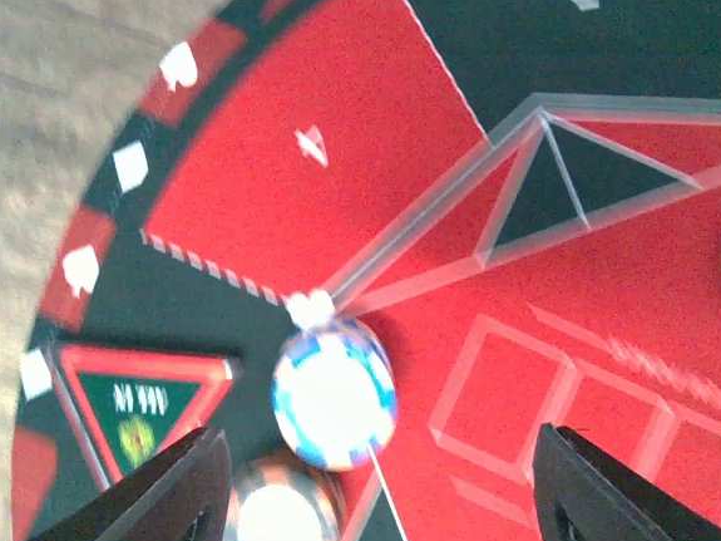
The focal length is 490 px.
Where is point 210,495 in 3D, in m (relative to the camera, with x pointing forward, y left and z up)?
(0.085, 0.026, -0.039)

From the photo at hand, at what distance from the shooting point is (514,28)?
0.18 metres

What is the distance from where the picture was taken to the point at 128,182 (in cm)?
18.3

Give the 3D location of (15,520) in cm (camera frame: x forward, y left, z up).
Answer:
(18.1, 12.7, -9.2)

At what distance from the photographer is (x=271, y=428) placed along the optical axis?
17.5 centimetres

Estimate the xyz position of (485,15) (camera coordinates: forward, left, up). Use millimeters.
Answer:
(178, -46, 93)

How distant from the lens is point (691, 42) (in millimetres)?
173

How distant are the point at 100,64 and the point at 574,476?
0.676 feet

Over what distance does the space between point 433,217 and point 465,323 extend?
40 mm

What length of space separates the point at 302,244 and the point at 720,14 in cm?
17.2

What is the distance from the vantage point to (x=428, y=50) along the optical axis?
0.18 metres

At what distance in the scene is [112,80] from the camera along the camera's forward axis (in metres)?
0.19

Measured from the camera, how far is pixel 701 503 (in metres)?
0.17

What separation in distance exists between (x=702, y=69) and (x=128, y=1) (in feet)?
0.70

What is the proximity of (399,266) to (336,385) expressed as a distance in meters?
0.05

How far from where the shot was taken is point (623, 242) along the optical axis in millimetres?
172

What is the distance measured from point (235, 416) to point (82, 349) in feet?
0.20

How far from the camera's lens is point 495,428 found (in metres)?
0.17
